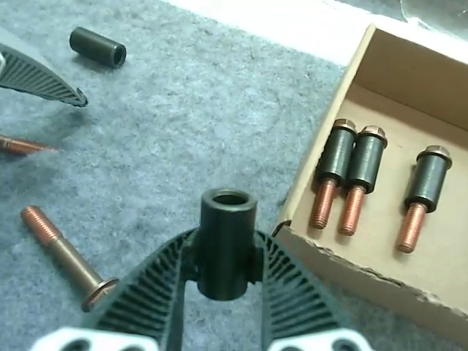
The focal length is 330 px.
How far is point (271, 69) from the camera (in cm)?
25.6
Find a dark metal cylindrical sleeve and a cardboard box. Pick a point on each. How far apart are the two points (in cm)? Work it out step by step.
Dark metal cylindrical sleeve: at (98, 47), depth ≈ 22.8 cm
Cardboard box: at (402, 87), depth ≈ 24.0 cm
Gap across the image ≈ 21.7 cm
Depth gap = 24.0 - 22.8 = 1.2 cm
Total distance = sqrt(gap across the image^2 + depth gap^2) = sqrt(21.7^2 + 1.2^2) = 21.7 cm
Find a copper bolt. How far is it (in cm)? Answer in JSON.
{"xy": [95, 288], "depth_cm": 16.3}
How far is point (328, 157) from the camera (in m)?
0.205
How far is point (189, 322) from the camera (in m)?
0.170
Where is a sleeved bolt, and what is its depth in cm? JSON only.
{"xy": [434, 160], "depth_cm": 20.9}
